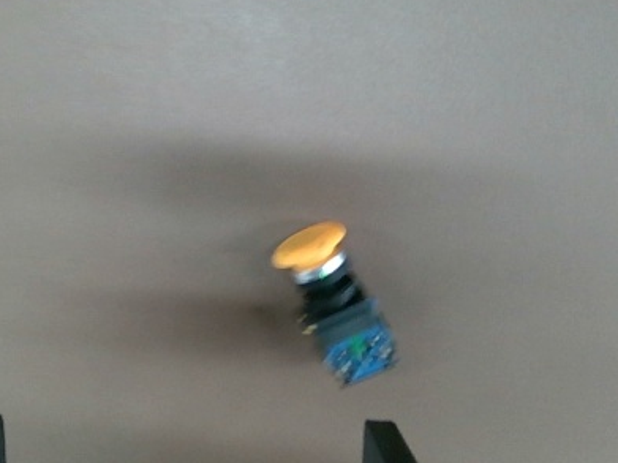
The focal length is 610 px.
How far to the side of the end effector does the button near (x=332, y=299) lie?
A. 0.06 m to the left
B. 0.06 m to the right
B
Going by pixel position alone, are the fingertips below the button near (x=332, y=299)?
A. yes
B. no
A
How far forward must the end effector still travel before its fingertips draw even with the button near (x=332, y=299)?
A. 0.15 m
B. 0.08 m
A
